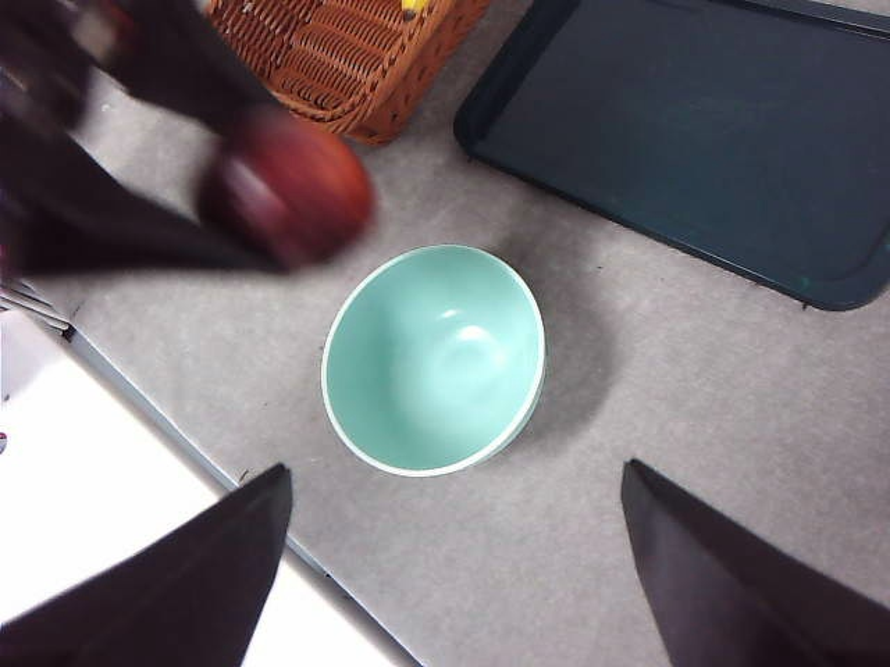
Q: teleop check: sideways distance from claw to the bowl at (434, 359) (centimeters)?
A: Left: 1.3 centimetres
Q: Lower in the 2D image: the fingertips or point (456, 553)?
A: Point (456, 553)
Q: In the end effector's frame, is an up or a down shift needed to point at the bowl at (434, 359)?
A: Down
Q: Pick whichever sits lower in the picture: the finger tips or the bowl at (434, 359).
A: The finger tips
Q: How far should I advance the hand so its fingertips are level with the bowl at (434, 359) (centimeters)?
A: About 23.4 centimetres
